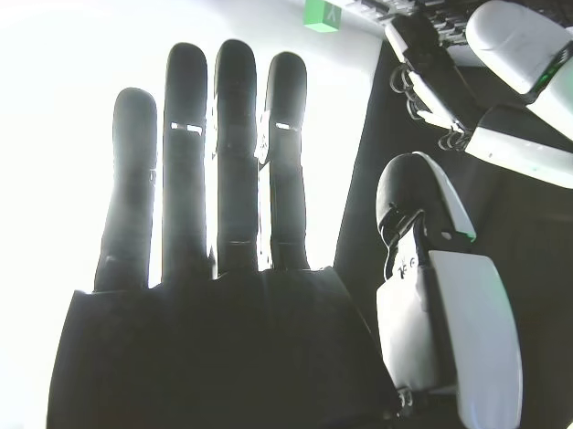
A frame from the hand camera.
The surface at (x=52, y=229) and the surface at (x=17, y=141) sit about 103 millimetres from each other.
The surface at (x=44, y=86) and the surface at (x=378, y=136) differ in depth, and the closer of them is the surface at (x=44, y=86).
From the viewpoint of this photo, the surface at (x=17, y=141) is 287 millimetres away.
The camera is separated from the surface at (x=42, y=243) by 332 millimetres.
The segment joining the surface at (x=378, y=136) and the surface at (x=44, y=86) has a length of 514 millimetres.
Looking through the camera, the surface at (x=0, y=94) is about 267 millimetres away.
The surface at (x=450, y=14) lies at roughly 256 millimetres from the camera.
